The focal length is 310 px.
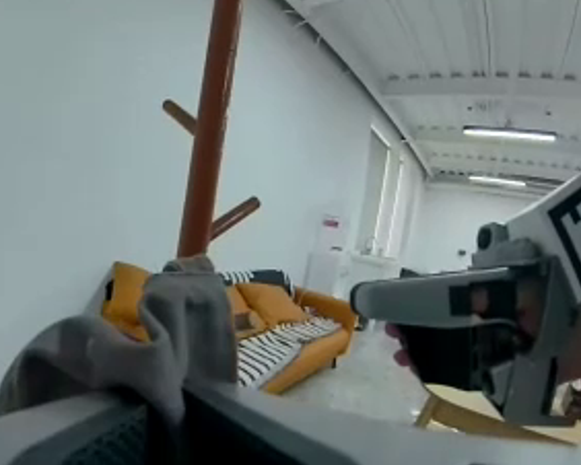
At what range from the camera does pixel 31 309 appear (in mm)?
956

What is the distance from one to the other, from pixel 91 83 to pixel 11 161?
0.49m

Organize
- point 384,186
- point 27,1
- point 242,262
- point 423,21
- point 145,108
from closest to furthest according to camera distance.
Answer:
point 27,1 → point 145,108 → point 242,262 → point 423,21 → point 384,186

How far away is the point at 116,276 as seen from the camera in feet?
4.00

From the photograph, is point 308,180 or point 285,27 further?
point 308,180

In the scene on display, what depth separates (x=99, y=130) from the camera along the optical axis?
3.692 feet

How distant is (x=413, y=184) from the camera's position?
634.2 centimetres

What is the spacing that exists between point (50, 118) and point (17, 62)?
0.855 ft

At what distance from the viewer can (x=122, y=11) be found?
1.11 meters

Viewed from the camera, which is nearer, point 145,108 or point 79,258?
point 79,258

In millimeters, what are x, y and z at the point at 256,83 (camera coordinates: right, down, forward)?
(-177, -982, 1964)

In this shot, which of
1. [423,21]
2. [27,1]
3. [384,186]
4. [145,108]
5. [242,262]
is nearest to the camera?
[27,1]

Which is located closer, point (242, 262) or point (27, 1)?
point (27, 1)

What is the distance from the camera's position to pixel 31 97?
850 millimetres

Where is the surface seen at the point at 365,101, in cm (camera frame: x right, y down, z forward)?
(91.6, -147.5, 361.6)

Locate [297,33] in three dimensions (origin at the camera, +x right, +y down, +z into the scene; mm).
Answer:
(146, -1562, 2322)

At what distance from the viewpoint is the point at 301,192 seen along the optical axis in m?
2.62

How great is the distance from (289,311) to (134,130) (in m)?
1.45

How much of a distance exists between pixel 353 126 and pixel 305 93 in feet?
3.31

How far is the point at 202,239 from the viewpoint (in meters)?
0.31

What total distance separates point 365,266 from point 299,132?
1.74m

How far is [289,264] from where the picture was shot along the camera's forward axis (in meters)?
2.64

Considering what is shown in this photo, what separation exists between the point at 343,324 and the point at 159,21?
2207 mm
